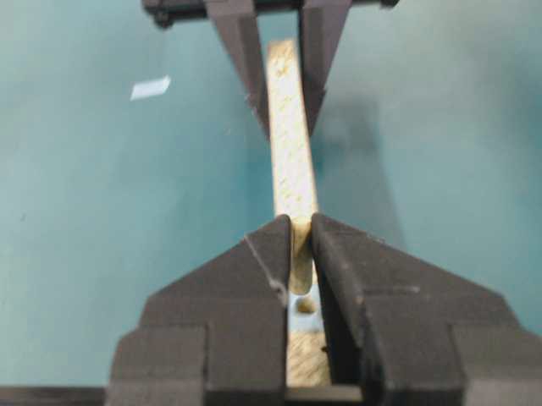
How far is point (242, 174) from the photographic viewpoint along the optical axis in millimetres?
315

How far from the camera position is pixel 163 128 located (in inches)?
14.34

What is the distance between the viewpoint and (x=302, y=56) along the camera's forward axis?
1.007 ft

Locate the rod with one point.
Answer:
[301, 254]

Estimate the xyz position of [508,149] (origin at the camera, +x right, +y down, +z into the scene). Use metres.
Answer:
(0.131, -0.033, 0.300)

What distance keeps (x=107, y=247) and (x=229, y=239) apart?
6.4cm

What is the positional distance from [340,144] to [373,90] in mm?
63

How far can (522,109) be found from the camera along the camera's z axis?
1.067 feet

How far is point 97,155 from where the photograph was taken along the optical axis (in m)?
0.35

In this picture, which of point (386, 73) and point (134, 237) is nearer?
point (134, 237)

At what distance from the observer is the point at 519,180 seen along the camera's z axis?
28.0 centimetres

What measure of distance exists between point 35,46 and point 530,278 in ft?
1.48

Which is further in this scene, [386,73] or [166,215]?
[386,73]

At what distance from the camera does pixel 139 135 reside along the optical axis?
1.188ft

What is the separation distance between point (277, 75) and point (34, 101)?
0.24 metres

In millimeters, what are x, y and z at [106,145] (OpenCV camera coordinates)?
(-105, -42, 358)

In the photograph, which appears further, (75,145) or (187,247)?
(75,145)

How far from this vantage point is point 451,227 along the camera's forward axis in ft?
0.86
